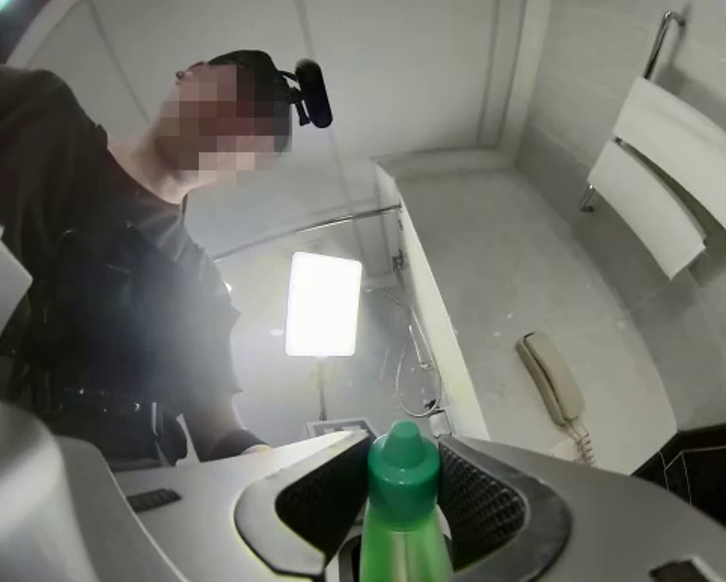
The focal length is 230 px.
Q: Does the spot at pixel 490,267 lie farther from the camera than the cap at 404,462?
1: Yes 2: No
A: 1
Q: Say whether the spot at pixel 481,416 is located less than 100 cm from the camera that shot this.
1: Yes 2: No
A: 1
Q: Compute the depth of the spot at pixel 283,430 in camera coordinates.
1: 114.3 cm 2: 64.5 cm
A: 1
Q: what is distance of the spot at pixel 402,284 to the camera
1: 39.3 cm 2: 71.2 cm 3: 129.1 cm
A: 3
Q: What distance separates the spot at pixel 597,181 from the camera?
1: 40.3 cm 2: 19.7 cm
A: 1
Q: Report the point-to-point distance between the spot at pixel 283,430 and the cap at 404,462.
1: 136.3 cm 2: 217.3 cm
A: 1
Q: What's the 3D distance the spot at pixel 490,267 to the spot at pixel 597,181?
1: 6.1 cm 2: 21.7 cm 3: 40.9 cm 4: 11.5 cm
A: 3
Q: Guess how far the spot at pixel 562,309 is from the lens.
1: 23.4 cm 2: 11.5 cm 3: 47.4 cm
A: 3
